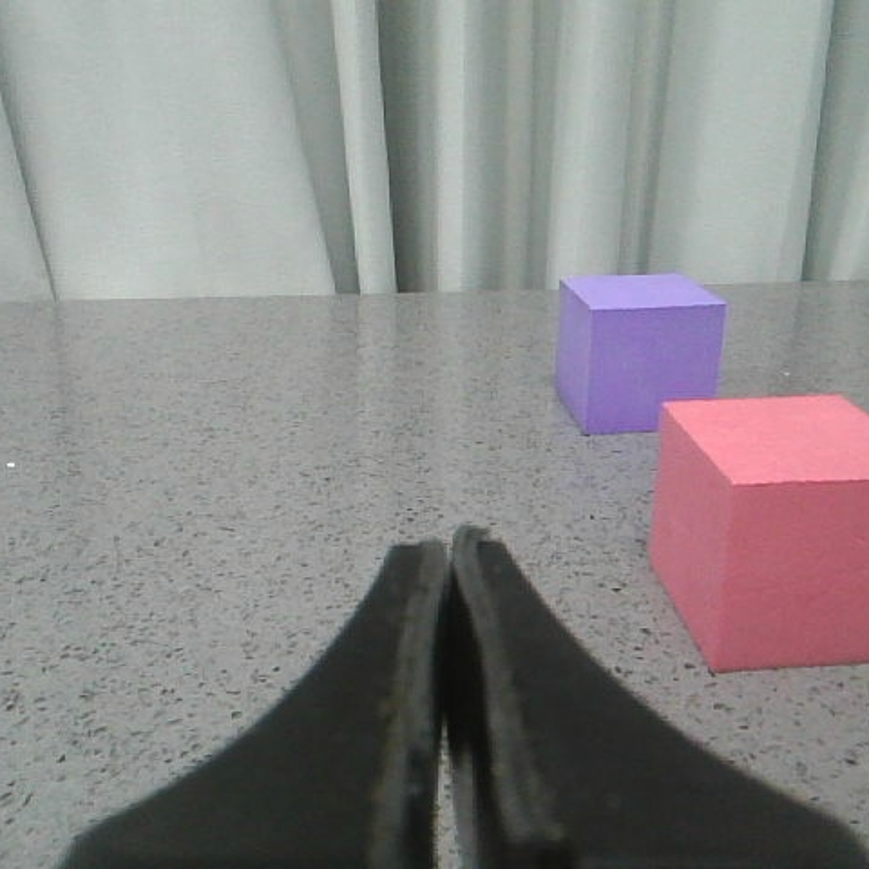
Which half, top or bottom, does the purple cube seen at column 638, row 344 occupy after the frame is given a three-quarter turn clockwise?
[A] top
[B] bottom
[A] top
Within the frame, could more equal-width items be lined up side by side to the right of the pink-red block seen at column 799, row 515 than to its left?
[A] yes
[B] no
[B] no
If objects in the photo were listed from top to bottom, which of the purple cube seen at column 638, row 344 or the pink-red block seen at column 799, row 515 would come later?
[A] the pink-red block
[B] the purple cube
[A] the pink-red block
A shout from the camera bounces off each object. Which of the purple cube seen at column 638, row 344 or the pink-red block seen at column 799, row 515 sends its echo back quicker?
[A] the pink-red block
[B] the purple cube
[A] the pink-red block
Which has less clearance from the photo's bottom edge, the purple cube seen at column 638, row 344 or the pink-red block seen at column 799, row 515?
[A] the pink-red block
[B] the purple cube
[A] the pink-red block
